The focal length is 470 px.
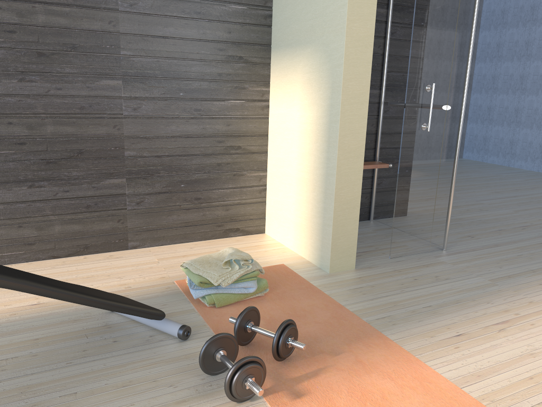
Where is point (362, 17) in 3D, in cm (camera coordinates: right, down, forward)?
(51, -103, 259)

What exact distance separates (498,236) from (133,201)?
2.86 metres

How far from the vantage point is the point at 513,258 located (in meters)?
3.28

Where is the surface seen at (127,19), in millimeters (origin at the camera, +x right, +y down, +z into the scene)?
(-874, -1119, 2855)

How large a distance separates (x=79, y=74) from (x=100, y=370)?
178 cm

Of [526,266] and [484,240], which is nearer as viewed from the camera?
[526,266]

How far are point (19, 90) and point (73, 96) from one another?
0.94 ft

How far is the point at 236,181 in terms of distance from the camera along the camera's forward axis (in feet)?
11.3

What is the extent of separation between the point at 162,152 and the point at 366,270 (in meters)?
1.54

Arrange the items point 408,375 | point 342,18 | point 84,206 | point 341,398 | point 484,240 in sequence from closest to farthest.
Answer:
point 341,398 < point 408,375 < point 342,18 < point 84,206 < point 484,240

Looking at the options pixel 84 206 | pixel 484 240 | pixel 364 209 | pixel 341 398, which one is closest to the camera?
pixel 341 398

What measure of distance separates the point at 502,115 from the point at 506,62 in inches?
32.7

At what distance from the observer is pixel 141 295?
8.25ft

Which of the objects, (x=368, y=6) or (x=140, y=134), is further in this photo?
(x=140, y=134)

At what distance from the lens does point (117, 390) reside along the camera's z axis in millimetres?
1731

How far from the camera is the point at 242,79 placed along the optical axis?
328cm

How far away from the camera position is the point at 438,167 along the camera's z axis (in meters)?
3.17

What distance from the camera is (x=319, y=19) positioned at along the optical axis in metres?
2.77

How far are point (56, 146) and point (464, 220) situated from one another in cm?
338

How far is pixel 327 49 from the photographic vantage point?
107 inches

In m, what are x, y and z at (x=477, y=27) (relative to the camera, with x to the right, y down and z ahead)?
(3.43, -2.91, 7.79)

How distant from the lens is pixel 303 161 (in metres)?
3.06

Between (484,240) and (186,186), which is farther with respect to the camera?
(484,240)
